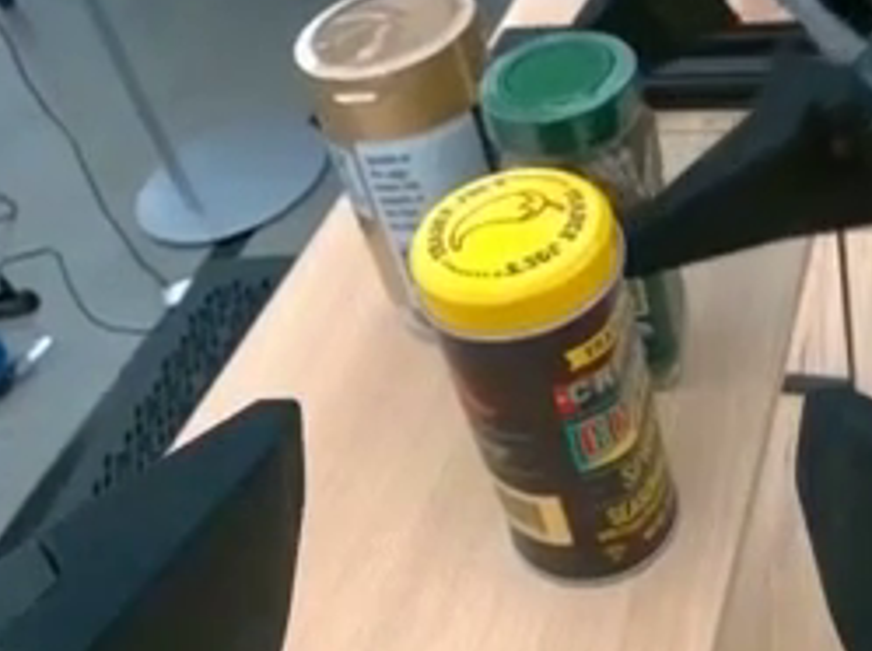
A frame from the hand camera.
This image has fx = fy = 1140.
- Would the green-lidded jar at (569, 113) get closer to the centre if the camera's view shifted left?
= no
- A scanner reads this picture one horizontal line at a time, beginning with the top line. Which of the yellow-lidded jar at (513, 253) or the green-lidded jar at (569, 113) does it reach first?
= the green-lidded jar
